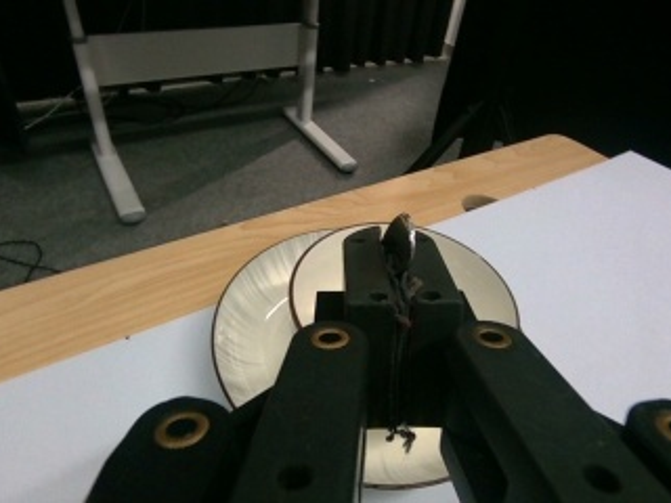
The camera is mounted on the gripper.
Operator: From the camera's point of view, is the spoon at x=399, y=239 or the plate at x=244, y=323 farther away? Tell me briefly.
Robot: The plate, by depth.
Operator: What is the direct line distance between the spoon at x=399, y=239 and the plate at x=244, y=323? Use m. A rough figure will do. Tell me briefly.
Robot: Around 0.2 m.
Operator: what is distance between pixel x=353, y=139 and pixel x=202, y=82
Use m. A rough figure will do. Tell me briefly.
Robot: Looks like 0.8 m.
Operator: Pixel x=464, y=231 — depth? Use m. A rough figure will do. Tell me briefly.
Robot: Roughly 0.4 m from the viewpoint.
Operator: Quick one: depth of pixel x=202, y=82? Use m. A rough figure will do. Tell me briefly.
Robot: Its depth is about 2.1 m.
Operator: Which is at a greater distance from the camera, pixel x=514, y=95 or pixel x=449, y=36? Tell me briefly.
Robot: Pixel x=449, y=36, by depth.
